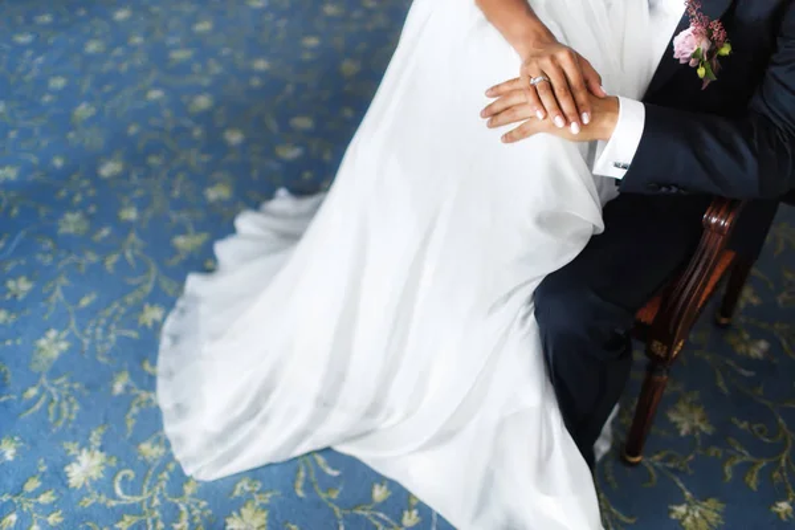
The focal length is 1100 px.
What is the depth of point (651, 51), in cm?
175.6
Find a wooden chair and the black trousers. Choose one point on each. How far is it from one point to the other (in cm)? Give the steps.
Wooden chair: at (684, 312), depth: about 174.5 cm
Black trousers: at (616, 297), depth: about 172.9 cm
Difference across the image: about 11.3 cm
Depth difference = 174.5 - 172.9 = 1.6 cm
Distance = sqrt(difference across the image^2 + depth difference^2) = sqrt(11.3^2 + 1.6^2) = 11.4 cm
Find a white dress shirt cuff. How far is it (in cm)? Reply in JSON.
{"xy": [622, 141], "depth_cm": 164.8}
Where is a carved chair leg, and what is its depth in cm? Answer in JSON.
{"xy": [645, 410], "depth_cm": 188.8}
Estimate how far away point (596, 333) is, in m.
1.71
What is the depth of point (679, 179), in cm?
165.5
